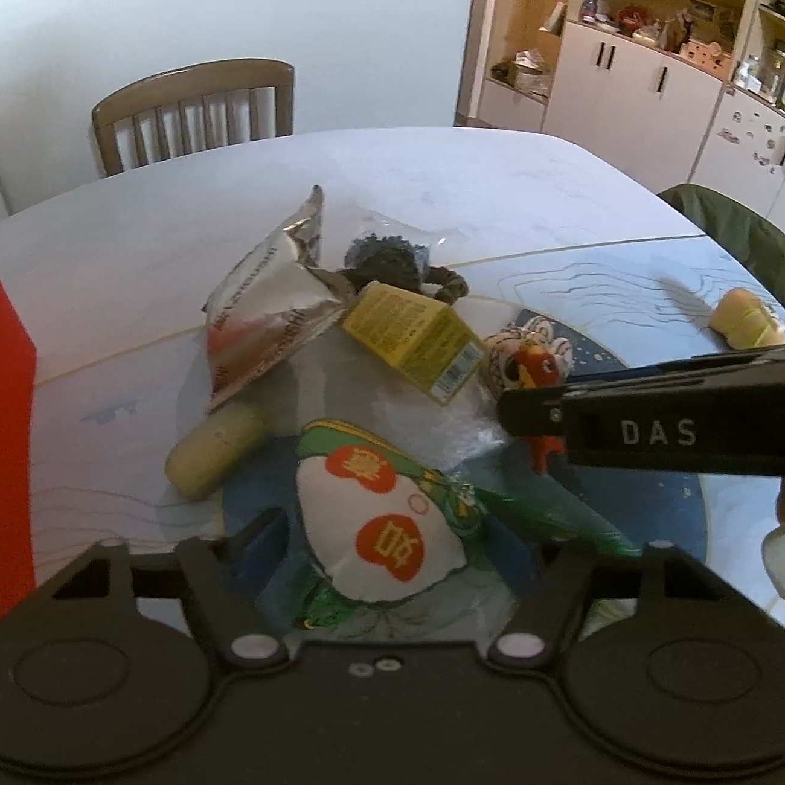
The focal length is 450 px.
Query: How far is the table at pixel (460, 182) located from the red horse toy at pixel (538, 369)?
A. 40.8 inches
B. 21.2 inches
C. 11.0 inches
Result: C.
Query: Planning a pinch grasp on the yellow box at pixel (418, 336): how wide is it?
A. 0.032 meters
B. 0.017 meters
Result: A.
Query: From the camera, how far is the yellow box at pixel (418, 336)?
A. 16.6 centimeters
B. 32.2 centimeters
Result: A.
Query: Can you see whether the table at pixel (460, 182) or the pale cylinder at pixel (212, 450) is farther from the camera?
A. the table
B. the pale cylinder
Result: A.
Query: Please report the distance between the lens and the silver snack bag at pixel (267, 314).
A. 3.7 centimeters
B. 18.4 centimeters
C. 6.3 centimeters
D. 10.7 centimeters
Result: B.
